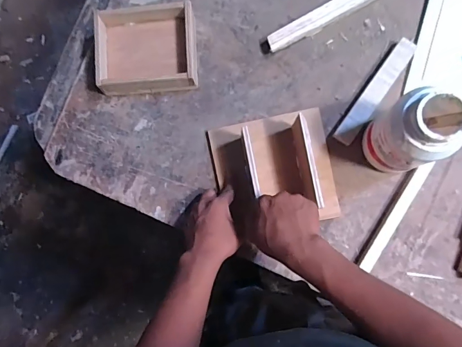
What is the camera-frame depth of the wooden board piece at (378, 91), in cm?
58.2
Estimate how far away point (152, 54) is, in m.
0.582
